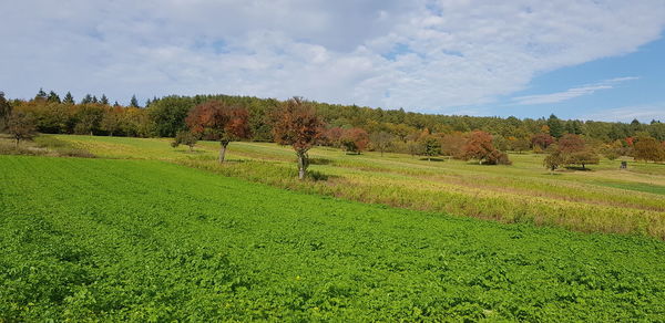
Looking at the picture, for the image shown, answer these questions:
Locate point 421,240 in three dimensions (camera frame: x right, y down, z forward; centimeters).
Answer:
(385, 342, 1652)

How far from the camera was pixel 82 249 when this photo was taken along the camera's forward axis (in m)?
12.8

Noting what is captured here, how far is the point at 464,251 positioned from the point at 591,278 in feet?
13.6

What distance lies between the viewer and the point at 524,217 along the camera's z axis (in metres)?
23.5

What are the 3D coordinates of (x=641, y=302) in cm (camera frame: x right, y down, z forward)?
(866, 396, 1073)

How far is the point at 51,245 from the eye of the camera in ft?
42.1

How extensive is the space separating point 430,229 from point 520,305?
887cm

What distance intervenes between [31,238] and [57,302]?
20.2 feet

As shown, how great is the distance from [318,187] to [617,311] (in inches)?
919

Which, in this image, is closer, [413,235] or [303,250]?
[303,250]

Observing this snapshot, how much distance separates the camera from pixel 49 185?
25.8 metres

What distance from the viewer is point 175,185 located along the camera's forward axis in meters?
30.4

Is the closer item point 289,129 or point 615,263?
point 615,263

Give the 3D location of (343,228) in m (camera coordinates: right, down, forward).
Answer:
(0.50, 3.20, 18.27)

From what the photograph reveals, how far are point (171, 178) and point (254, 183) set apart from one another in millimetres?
7391

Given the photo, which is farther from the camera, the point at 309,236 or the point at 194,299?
the point at 309,236

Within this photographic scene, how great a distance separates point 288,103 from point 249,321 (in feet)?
108

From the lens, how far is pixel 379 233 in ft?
57.4

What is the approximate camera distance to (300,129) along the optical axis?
38.7 meters

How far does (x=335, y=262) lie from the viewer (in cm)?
1300

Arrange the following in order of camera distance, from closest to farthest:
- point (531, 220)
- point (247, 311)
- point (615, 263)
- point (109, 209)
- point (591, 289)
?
point (247, 311)
point (591, 289)
point (615, 263)
point (109, 209)
point (531, 220)

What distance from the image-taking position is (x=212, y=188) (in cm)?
2967

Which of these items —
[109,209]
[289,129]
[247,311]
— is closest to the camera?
[247,311]
